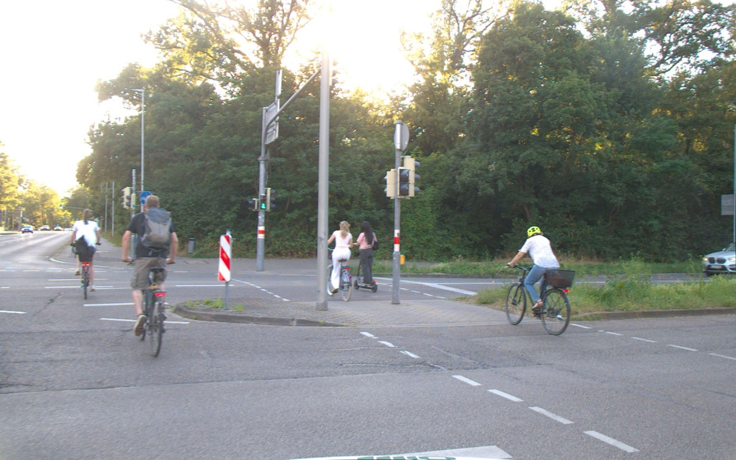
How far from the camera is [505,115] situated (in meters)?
28.9

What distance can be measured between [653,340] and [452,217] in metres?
25.2

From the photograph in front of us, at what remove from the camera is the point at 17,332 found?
864 centimetres

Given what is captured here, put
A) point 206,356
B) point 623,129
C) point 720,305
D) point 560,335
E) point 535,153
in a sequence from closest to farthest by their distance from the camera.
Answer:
point 206,356, point 560,335, point 720,305, point 535,153, point 623,129

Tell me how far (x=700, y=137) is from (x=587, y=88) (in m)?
13.2

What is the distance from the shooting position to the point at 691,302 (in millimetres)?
13468

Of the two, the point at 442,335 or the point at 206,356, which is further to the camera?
the point at 442,335

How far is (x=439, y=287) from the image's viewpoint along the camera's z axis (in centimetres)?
1797

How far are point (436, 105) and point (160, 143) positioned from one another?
18.3 meters

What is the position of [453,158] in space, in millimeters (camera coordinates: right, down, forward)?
(4091, -3324, 32004)

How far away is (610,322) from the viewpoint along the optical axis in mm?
11351

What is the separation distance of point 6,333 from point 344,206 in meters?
23.8

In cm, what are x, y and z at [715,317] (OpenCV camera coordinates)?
(692, 176, 1257)

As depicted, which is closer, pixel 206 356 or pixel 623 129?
pixel 206 356

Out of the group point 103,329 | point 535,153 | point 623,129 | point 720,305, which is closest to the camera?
point 103,329

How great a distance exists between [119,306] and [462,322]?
6467 millimetres

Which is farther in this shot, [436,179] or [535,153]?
[436,179]

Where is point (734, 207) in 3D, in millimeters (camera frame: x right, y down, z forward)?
(18463, -905, 31733)

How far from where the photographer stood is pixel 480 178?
2930cm

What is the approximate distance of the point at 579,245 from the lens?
33.2 metres

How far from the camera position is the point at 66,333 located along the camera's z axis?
28.8 ft

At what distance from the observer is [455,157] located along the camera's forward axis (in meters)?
33.9

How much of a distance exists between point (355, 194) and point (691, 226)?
788 inches
